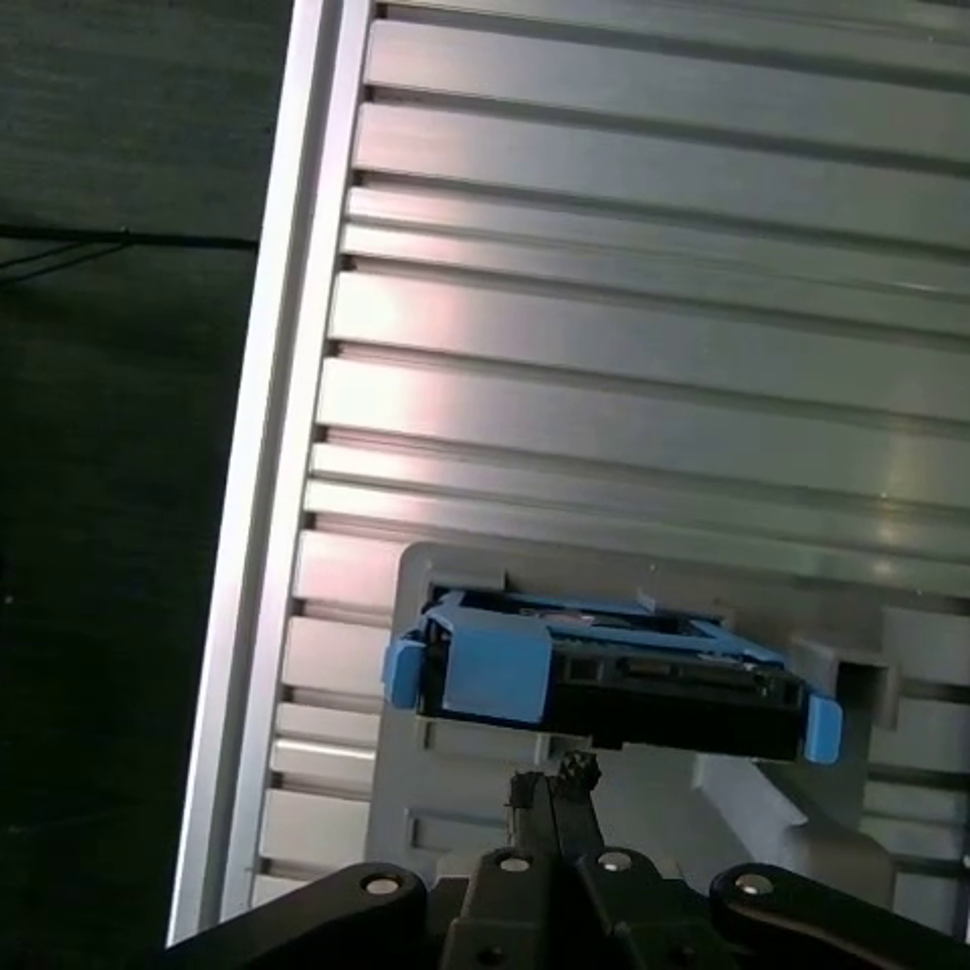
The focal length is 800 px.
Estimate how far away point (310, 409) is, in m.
0.365
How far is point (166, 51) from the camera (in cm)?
122.6
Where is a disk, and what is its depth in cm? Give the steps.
Pixel: (615, 680)
Opposite edges: (389, 648), (838, 705)
Span in pixels = √((838 - 389)² + (705 - 648)²) = 453 px
Physical span ≈ 11.3 cm
Distance from the camera = focal length · physical span / span in pixels = 800 · 11.3 / 453 = 20.0 cm
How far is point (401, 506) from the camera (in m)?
0.365
